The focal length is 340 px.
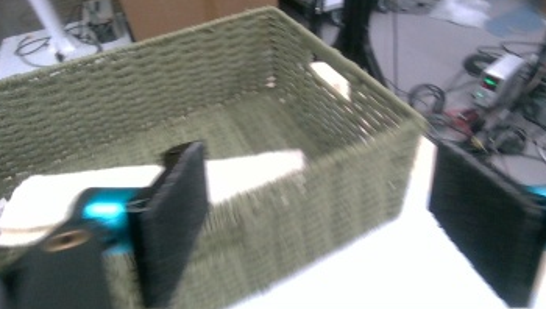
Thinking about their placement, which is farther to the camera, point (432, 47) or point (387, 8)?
point (387, 8)

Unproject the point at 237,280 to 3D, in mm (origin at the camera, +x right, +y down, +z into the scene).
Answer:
(-27, 96, 262)

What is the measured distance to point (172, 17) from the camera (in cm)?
165.2

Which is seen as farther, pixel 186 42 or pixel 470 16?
pixel 470 16

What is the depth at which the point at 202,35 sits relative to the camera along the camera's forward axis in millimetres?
396

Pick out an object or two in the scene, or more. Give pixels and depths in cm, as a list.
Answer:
- cloth [234,177]: 35.4 cm

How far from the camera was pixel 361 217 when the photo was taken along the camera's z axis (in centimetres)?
29.2

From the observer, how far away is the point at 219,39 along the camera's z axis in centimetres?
40.8

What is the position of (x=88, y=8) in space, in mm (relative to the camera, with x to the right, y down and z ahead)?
(-1032, -817, 1904)

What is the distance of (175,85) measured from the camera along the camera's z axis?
0.419m

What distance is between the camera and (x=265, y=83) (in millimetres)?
479

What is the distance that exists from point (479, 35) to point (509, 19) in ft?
0.995

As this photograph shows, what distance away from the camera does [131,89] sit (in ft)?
1.302

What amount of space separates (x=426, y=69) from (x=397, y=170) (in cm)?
164.3

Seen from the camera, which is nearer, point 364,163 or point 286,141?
point 364,163

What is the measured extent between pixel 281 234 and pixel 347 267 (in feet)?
0.280

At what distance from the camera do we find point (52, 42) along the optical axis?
6.365 feet

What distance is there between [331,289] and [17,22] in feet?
8.459
